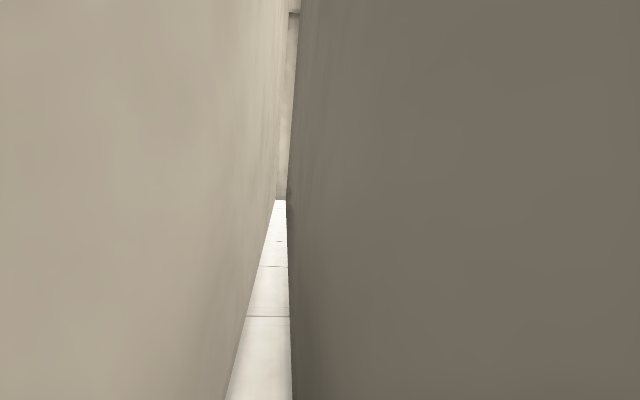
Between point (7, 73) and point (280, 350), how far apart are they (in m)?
0.876

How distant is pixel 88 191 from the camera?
5.45 inches

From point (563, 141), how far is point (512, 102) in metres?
0.020

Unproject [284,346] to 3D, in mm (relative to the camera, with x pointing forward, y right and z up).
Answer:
(851, -105, -431)

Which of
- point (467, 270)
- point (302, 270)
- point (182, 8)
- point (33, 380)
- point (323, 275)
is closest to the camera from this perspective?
point (467, 270)

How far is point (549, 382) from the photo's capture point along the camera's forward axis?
0.198 feet

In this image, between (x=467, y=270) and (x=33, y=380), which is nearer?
(x=467, y=270)

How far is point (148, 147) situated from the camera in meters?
0.196

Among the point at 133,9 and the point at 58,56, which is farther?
the point at 133,9

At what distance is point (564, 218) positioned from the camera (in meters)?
0.060

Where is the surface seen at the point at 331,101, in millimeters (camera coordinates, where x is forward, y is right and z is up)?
(400, 16, 136)

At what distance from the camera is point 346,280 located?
0.240 meters

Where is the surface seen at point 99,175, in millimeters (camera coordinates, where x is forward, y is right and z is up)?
(146, -111, 12)

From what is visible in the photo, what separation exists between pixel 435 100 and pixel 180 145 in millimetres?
219

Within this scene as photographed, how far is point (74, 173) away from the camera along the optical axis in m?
0.128

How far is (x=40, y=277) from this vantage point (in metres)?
0.114

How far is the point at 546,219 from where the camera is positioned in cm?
6.4

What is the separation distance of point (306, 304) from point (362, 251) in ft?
1.173

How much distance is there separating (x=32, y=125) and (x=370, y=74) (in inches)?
7.51

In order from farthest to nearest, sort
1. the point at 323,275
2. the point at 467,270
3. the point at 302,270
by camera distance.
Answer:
the point at 302,270, the point at 323,275, the point at 467,270

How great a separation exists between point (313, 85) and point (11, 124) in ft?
2.266

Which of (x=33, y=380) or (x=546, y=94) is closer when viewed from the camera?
(x=546, y=94)

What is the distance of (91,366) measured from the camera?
151 mm
